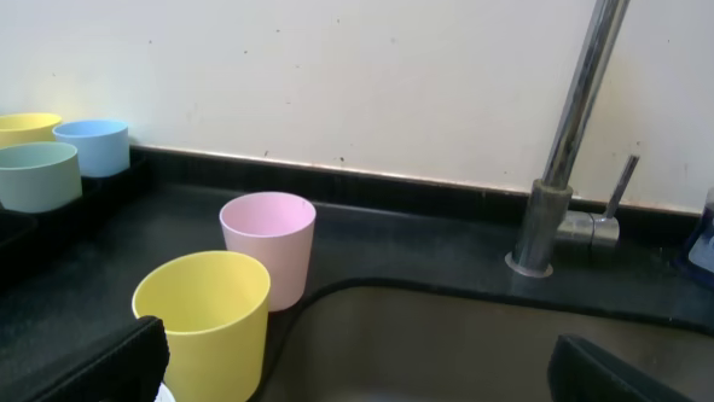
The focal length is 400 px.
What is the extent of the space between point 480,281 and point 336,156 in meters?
0.233

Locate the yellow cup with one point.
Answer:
[205,327]

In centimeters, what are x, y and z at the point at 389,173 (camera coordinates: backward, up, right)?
(-50.6, 3.5, 4.2)

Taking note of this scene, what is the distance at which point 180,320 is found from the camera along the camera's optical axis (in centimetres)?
26.1

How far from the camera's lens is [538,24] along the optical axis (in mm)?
415

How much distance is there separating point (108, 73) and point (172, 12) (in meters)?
0.124

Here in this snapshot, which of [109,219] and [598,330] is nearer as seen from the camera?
[598,330]

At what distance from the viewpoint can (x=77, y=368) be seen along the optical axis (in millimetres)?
71

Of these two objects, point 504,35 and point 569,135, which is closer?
point 569,135

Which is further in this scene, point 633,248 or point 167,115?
point 167,115

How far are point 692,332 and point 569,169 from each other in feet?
0.617

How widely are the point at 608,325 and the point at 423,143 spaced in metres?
0.271

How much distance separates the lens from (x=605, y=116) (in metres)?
0.447

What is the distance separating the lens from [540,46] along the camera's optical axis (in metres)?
0.423

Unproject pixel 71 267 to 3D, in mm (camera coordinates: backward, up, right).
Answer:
(-374, -64, -272)

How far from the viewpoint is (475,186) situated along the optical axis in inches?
19.43

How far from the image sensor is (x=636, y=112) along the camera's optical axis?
441mm

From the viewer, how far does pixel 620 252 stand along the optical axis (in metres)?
0.464
